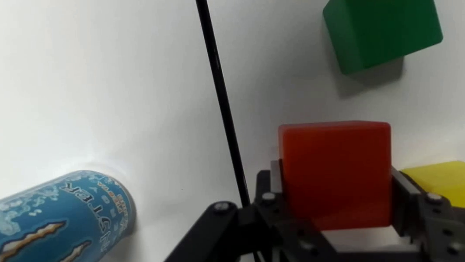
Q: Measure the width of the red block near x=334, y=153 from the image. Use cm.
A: Approximately 5.2 cm.
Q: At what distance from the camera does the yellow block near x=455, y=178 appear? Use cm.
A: Around 19.9 cm.
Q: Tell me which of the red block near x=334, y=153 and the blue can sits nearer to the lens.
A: The red block is nearer.
